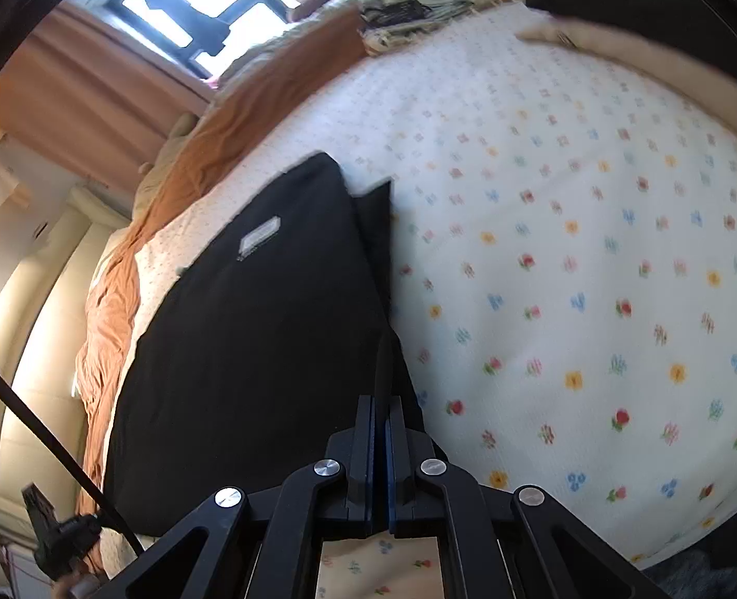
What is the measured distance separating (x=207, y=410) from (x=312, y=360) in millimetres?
102

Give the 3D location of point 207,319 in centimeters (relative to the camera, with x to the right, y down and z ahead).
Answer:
(-13.7, 1.5, 25.2)

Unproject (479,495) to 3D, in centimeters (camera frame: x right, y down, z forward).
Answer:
(2.6, 4.6, 6.4)

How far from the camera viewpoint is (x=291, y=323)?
0.191 meters

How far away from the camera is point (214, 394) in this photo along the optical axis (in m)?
0.205

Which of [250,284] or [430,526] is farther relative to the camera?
[250,284]

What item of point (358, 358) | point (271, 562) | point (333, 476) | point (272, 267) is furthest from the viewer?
point (272, 267)

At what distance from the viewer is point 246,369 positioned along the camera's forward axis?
0.646ft

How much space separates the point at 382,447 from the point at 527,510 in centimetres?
4.9

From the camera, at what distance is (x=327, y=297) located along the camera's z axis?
18.6 cm

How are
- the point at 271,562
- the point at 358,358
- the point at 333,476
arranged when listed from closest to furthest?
the point at 271,562, the point at 333,476, the point at 358,358

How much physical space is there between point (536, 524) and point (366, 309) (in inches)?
5.10

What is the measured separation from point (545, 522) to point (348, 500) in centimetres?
4.8

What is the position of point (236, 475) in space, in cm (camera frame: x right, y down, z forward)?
(-7.9, 10.1, 16.0)

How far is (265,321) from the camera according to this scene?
0.206 m

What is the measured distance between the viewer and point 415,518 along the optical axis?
0.063 meters

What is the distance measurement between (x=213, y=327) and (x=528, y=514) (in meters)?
0.246

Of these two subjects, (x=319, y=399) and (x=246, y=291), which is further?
(x=246, y=291)

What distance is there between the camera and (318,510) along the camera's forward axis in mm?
65

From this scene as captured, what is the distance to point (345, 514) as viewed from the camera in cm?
6.5

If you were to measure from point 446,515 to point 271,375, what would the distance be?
14.4 centimetres

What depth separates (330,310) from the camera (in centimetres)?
18.0

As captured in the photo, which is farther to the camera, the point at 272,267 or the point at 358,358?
the point at 272,267
